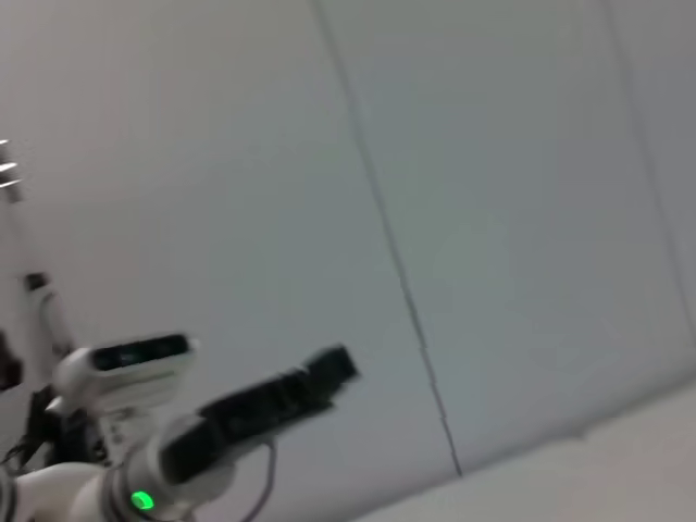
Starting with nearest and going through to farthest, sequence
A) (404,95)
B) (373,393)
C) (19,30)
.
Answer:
(19,30), (373,393), (404,95)

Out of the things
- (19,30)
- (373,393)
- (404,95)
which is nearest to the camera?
(19,30)

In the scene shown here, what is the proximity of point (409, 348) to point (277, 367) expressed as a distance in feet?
0.533

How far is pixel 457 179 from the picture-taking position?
91.7cm

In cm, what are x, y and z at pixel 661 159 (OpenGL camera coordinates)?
(32.8, 11.1, -71.2)

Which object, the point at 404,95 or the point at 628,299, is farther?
the point at 404,95

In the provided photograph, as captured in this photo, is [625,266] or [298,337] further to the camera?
[298,337]

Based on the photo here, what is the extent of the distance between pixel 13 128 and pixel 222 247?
24.1 cm

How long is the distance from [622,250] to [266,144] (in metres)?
0.416

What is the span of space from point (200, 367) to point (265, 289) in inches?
4.59

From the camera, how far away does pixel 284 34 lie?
2.564 feet

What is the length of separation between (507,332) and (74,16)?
1.781 ft

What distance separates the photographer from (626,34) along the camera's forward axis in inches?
36.94

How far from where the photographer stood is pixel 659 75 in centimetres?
81.2

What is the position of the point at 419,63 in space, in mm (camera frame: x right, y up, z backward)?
(86, 266, -882)

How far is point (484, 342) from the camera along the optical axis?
703mm

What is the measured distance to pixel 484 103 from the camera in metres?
0.935

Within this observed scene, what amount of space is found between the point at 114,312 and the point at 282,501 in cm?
27.1

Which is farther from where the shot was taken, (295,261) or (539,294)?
(295,261)

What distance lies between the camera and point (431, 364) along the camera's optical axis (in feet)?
2.389

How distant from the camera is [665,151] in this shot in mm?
715

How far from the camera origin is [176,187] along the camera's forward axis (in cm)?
73.5

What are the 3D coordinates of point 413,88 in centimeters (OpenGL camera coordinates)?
(7.8, 23.2, -87.9)
